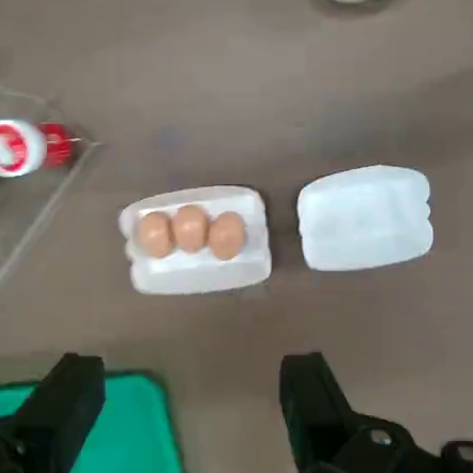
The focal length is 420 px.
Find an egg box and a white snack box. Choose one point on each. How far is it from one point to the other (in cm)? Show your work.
Egg box: pixel (179, 274), depth ≈ 51.6 cm
White snack box: pixel (364, 216), depth ≈ 47.6 cm
Offset in the image plane ≈ 22.8 cm
Depth offset = 51.6 − 47.6 = 4.0 cm
Straight-line distance = √(offset in the image plane² + depth offset²) = √(22.8² + 4.0²) = 23.1 cm
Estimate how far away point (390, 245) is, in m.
0.476
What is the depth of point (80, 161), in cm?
51.3
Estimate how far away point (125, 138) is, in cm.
50.2
